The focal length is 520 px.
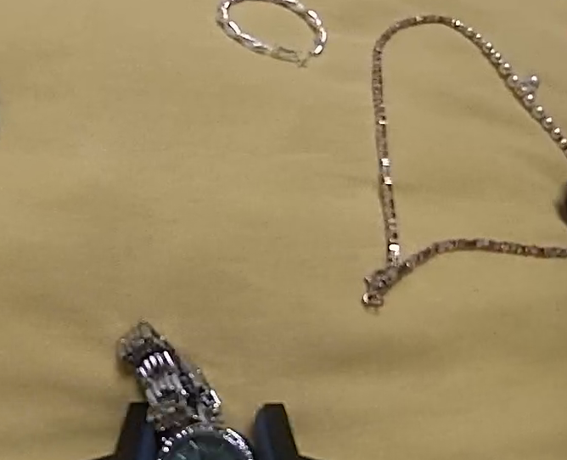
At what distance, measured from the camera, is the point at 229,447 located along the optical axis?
10.2 cm

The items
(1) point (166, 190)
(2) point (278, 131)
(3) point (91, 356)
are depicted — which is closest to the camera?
(3) point (91, 356)

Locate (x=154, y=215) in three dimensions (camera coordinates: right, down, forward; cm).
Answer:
(-3.2, -0.4, 12.7)

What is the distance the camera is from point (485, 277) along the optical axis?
0.15m

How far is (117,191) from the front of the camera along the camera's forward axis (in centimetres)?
12.7

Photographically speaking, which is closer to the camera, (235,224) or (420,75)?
(235,224)

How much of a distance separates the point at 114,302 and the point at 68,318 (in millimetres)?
11

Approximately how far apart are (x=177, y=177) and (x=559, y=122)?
6.76 inches

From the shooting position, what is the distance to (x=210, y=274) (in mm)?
124

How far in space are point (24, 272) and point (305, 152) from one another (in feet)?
0.28

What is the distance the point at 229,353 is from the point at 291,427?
0.076ft

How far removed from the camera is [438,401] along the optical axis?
0.415ft

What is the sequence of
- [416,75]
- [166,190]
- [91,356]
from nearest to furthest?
[91,356] → [166,190] → [416,75]

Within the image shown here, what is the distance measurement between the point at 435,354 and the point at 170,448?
2.86 inches

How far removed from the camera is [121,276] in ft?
0.39

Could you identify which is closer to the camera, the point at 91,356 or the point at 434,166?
the point at 91,356

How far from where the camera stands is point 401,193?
6.08 inches

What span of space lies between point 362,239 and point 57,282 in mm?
80

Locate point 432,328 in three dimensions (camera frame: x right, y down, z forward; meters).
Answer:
(0.041, 0.025, 0.135)

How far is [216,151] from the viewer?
14.2 centimetres

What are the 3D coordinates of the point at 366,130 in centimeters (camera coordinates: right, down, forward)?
(2.7, -3.2, 16.3)

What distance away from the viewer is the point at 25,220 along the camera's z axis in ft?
0.38

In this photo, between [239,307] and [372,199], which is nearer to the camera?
[239,307]
